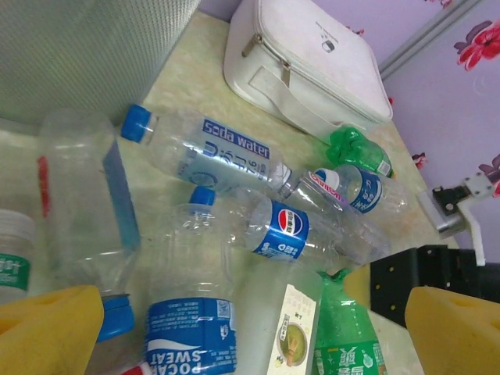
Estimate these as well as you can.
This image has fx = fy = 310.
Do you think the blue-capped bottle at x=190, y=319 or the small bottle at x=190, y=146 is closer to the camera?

blue-capped bottle

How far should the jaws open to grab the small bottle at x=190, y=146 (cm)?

6.3

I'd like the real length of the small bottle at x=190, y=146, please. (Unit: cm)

16.0

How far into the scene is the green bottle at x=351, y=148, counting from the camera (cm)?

42.8

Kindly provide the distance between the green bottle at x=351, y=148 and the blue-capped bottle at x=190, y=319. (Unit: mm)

326

